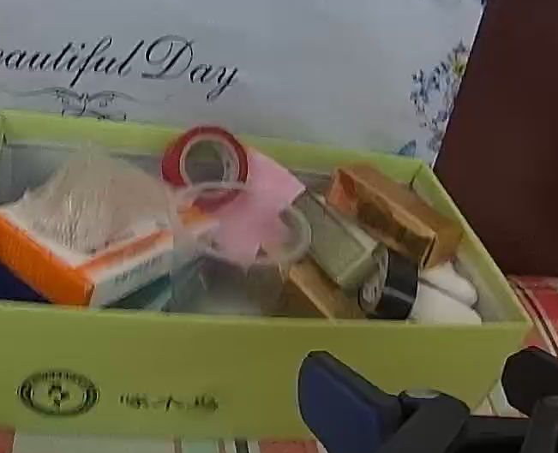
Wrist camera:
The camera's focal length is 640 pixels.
- I need the depth offset of the surface at 403,160 relative to the surface at 106,404, please. In inches, please. Format: JSON
- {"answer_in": 5.9}
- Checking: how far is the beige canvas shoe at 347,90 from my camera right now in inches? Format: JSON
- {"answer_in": null}
- What's the distance between the red tape roll at 207,157 and the surface at 361,367 in inches? Format: JSON
- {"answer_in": 6.0}
- Give the pixel coordinates of a green box. Format: JSON
- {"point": [223, 354]}
- how far away is the orange-and-white carton at 82,263 from the surface at 321,51
In inches, please. Format: JSON
- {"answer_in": 7.7}
